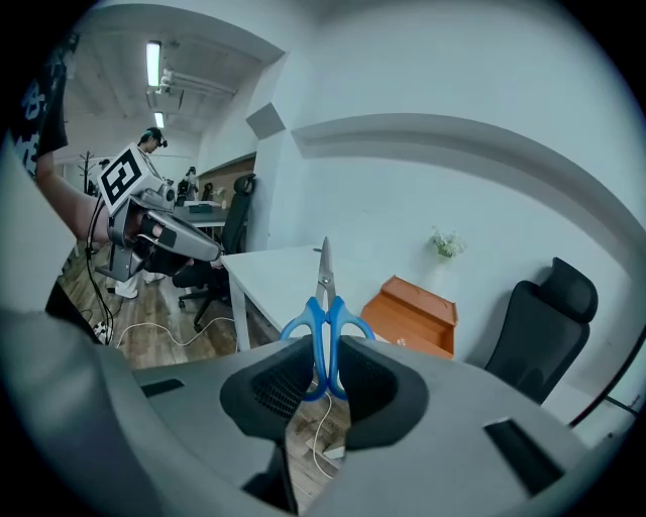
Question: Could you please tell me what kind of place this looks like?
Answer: An office or workshop room

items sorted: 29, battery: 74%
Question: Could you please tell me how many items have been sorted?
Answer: 29 items

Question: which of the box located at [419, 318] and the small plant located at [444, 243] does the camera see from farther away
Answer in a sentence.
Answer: Of the box located at [419, 318] and the small plant located at [444, 243], the more remote from the camera is the small plant.

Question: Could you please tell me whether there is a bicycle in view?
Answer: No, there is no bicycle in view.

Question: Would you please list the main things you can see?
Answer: I can see scissors, an open box, a white table, black chairs, small white flowers, some cables and people in the background.

